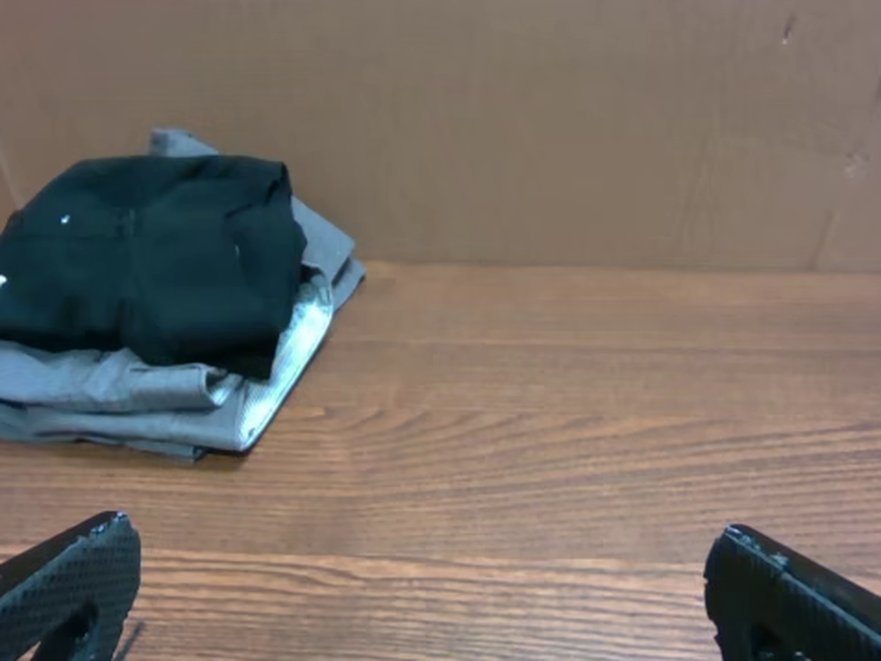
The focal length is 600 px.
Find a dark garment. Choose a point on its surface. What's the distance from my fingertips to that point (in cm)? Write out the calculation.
Where the fingertips would meet: pixel (421, 547), depth ≈ 9.5 cm
Dark garment: pixel (148, 261), depth ≈ 37.6 cm
Forward = object depth - fingertip depth = 37.6 - 9.5 = 28.1 cm
Right of the fingertips ≈ -17.4 cm
Down from the fingertips ≈ -7.9 cm
Straight-line distance = √(forward² + right² + down²) = √(28.1² + (-17.4)² + (-7.9)²) = 34.0 cm
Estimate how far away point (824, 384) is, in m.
0.435
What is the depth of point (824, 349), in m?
0.480
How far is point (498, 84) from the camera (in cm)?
52.5
